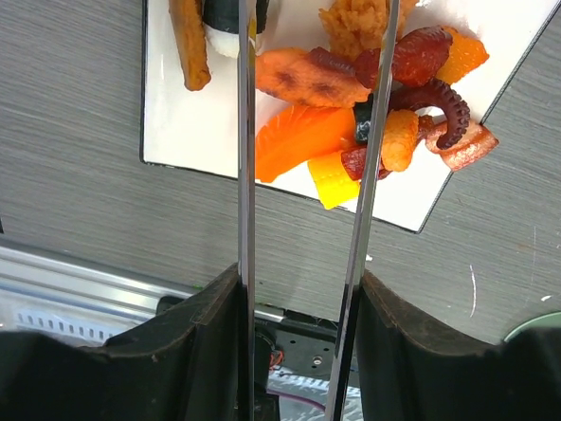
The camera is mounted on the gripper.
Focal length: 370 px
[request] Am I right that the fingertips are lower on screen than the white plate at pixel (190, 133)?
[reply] Yes.
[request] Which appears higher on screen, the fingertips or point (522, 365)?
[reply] The fingertips.
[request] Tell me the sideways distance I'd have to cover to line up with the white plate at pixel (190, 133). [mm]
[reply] 73 mm to the left.
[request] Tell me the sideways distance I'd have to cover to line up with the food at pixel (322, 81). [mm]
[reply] 11 mm to the right.
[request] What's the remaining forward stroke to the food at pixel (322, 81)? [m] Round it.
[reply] 0.10 m.
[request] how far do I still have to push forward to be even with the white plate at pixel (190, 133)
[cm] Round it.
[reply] 12 cm.
